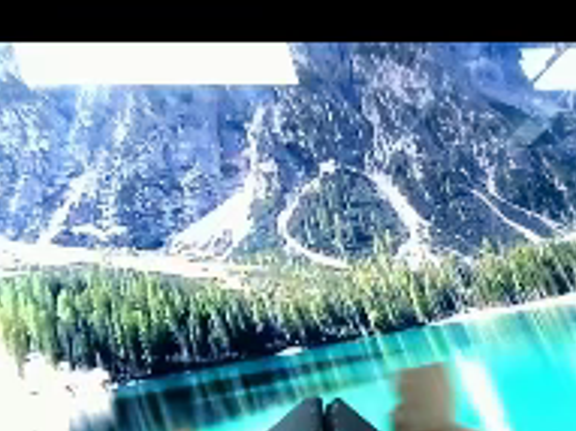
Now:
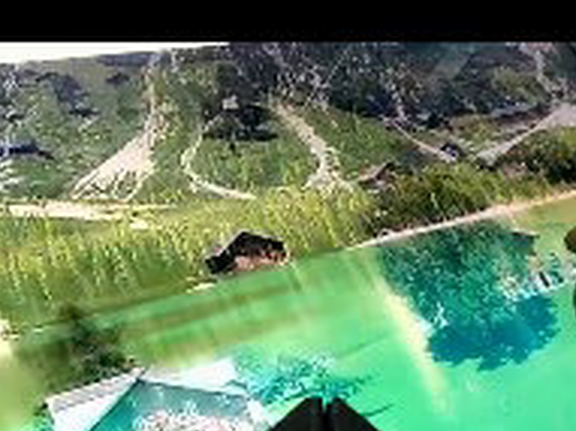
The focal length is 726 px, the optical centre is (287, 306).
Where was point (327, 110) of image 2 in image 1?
[420, 180]
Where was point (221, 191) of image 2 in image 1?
[314, 256]
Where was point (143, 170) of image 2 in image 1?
[240, 229]
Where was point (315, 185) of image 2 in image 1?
[404, 256]
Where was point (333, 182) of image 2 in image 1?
[421, 254]
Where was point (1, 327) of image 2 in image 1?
[101, 377]
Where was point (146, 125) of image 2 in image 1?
[246, 183]
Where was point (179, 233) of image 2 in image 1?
[271, 296]
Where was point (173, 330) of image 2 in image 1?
[258, 394]
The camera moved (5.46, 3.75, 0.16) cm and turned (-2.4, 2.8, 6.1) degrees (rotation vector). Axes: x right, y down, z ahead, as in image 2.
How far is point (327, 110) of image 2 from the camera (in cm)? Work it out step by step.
Match in image 1: (420, 180)
Lens distortion: small
With the camera's turn undone = (420, 180) rotated by (2.4, -2.8, -6.1) degrees = (369, 138)
Disparity in x = 369 - 327 = 42 px
Pixels from centre = 369 - 287 = 82 px
Depth = (focal length * move right - pixels from centre * move ahead) / disparity = (726 * 5.46 - 82 * 0.16) / 42 = (3963.96 - 13.12) / 42 = 3950.84 / 42 = 94.1 cm
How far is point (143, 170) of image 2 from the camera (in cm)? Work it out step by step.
Match in image 1: (240, 229)
Lens distortion: small
With the camera's turn undone = (240, 229) rotated by (2.4, -2.8, -6.1) degrees = (194, 205)
Disparity in x = 194 - 143 = 51 px
Pixels from centre = 194 - 287 = -93 px
Depth = (focal length * move right - pixels from centre * move ahead) / disparity = (726 * 5.46 - (-93) * 0.16) / 51 = (3963.96 - (-14.88)) / 51 = 3978.84 / 51 = 78.0 cm
